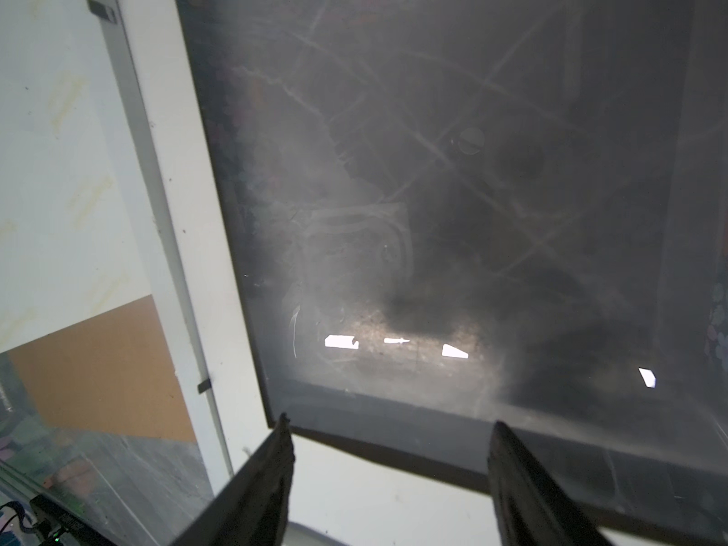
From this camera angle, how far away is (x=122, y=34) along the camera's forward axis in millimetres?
112

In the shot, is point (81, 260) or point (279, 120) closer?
point (279, 120)

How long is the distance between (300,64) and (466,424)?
13.3 centimetres

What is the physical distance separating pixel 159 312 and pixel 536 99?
158mm

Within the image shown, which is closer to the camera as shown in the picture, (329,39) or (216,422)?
(329,39)

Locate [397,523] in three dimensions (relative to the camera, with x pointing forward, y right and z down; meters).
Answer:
(0.132, 0.015, 0.100)

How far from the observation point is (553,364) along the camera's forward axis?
9.3 cm

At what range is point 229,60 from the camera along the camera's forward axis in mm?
114

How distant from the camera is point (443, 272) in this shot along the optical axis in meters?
0.101

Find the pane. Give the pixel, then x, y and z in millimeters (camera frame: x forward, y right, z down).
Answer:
(452, 189), at (92, 28, -24)

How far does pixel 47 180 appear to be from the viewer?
0.196 metres

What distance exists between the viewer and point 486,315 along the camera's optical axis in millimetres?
98

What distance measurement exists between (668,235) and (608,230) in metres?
0.013

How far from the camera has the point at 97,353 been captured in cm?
23.8

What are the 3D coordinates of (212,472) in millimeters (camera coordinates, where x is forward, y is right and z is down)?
(162, -75, 93)

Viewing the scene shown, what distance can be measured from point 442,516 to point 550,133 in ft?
0.440

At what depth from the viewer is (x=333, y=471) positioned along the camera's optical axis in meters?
0.143
